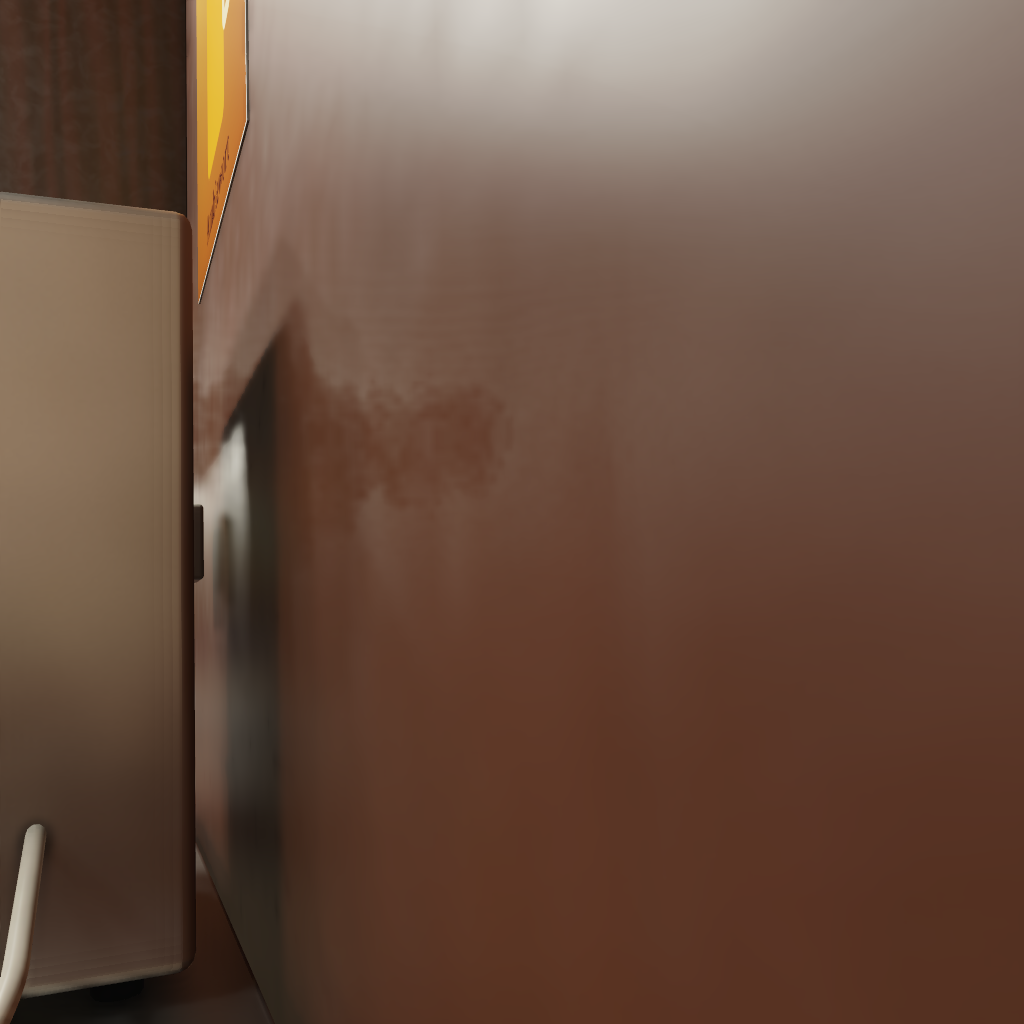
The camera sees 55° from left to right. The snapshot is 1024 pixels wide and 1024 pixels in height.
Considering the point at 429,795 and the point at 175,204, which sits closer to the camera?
the point at 429,795

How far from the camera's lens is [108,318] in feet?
1.81

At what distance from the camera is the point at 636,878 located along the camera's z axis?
7.31 inches

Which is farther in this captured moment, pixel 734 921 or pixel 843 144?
pixel 734 921

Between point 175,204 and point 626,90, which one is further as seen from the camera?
point 175,204

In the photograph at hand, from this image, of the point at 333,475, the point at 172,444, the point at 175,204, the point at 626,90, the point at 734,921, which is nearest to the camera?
the point at 734,921

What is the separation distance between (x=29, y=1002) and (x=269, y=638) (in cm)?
23.6

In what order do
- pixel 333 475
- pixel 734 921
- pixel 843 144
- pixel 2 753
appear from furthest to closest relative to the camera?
pixel 2 753
pixel 333 475
pixel 734 921
pixel 843 144

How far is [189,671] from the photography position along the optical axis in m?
0.55

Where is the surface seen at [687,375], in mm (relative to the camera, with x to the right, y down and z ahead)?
(31, -24, 170)

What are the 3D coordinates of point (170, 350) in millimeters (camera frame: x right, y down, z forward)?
(-198, -93, 564)

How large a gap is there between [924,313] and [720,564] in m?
0.06

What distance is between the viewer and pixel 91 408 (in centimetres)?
54.4

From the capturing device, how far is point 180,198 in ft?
4.24

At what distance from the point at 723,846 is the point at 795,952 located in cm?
2.1

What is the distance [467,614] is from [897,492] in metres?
0.17

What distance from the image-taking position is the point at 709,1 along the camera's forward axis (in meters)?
0.16

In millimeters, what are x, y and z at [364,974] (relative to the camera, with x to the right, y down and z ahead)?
(-58, 181, 382)

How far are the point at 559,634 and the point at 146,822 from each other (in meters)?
0.40

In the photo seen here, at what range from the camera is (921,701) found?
0.396ft

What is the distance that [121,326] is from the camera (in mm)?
555

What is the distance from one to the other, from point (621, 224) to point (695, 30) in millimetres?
37

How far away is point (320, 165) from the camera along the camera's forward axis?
470 mm
